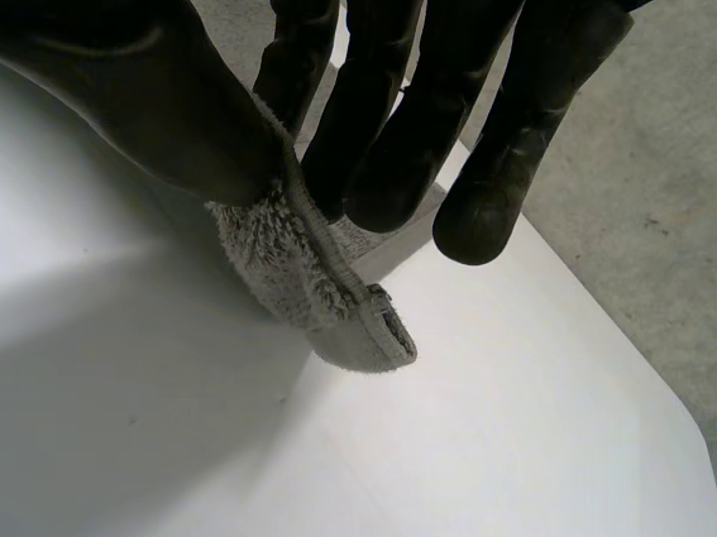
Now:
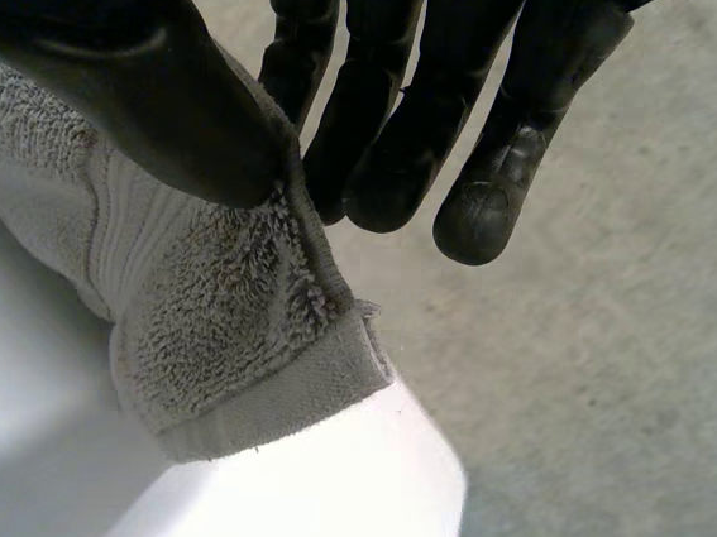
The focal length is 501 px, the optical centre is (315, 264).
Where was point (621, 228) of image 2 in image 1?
out of view
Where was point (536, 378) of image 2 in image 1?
out of view
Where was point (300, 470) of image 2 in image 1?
[555, 405]
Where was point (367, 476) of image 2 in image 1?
[617, 420]
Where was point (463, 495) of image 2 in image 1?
[705, 453]
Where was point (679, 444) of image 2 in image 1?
out of view
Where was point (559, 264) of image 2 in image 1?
out of view
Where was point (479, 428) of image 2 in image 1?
out of view
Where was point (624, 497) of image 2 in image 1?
out of view
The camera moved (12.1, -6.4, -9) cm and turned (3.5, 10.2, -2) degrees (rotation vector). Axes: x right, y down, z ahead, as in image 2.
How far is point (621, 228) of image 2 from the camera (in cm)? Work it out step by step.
Same point in image 1: out of view, so can't triangulate
Estimated depth ≈ 63.2 cm
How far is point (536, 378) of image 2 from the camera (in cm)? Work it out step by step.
Same point in image 1: out of view, so can't triangulate
Estimated depth ≈ 70.6 cm
